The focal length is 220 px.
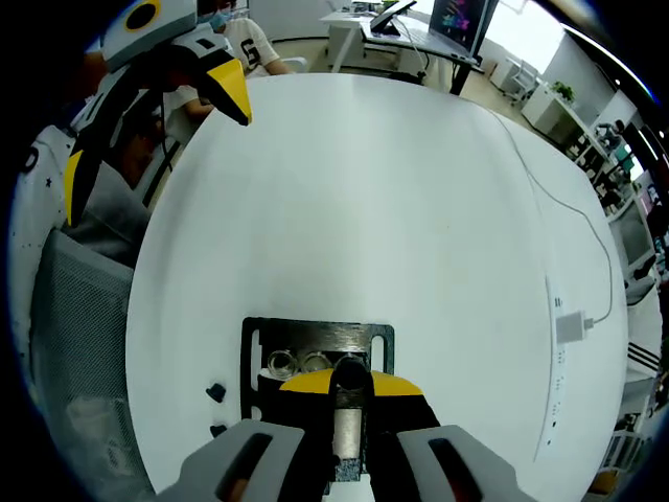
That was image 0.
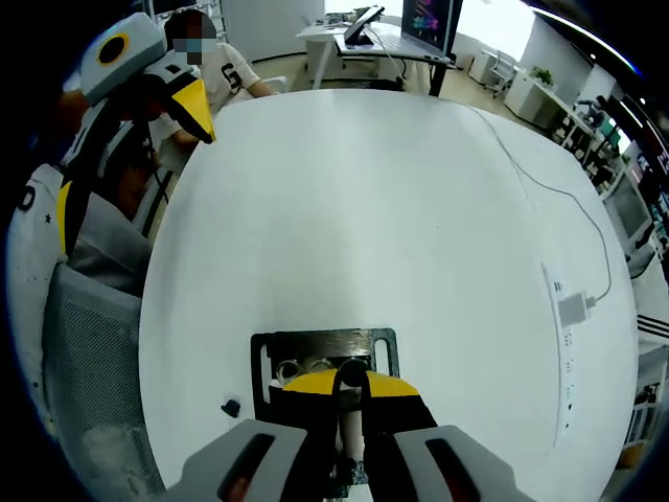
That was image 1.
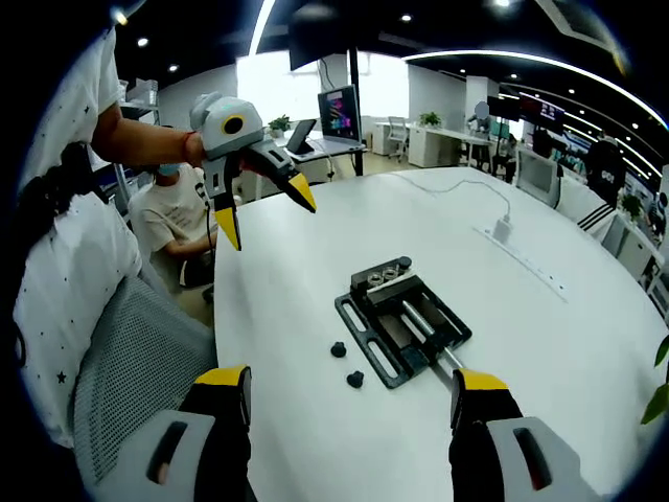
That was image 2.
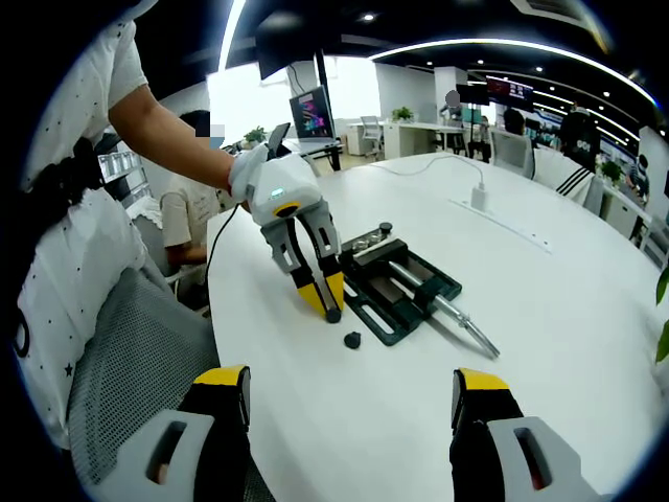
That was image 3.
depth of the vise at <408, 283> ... 26.1 centimetres
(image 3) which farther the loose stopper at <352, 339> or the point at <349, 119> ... the point at <349, 119>
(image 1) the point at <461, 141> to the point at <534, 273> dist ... 26.6 centimetres
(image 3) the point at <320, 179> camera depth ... 74.1 centimetres
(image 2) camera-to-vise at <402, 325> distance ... 25.2 centimetres
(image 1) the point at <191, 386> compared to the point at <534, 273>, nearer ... the point at <191, 386>
